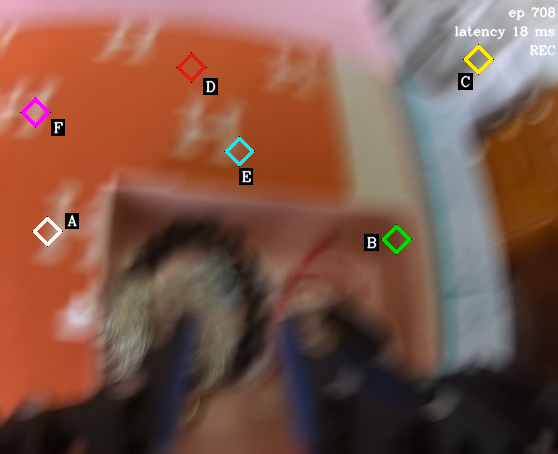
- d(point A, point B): 22.3 cm
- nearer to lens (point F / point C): Point F
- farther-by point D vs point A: 7.8 cm
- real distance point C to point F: 120.7 cm
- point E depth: 22.6 cm
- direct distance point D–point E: 9.1 cm
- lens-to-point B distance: 20.7 cm
